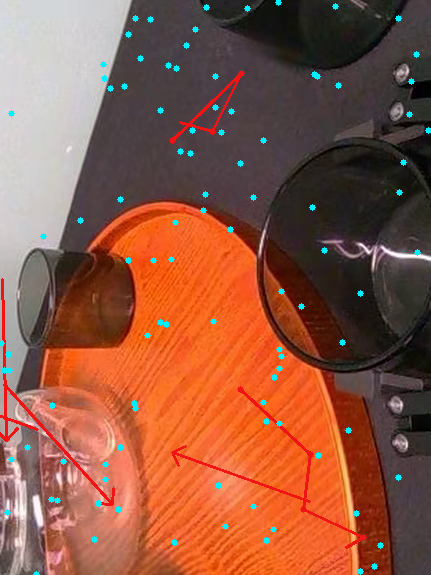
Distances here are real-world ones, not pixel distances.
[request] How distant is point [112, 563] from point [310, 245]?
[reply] 23.0 cm.
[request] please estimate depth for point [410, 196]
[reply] 19.2 cm.
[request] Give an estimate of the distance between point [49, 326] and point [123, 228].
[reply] 8.2 cm.
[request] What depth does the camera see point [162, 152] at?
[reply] 35.0 cm.
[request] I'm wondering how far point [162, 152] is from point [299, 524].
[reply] 23.2 cm.
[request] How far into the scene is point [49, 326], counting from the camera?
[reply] 33.3 cm.
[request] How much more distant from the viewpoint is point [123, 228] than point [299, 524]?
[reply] 13.0 cm.
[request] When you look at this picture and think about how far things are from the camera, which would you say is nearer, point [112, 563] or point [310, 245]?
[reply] Point [310, 245].
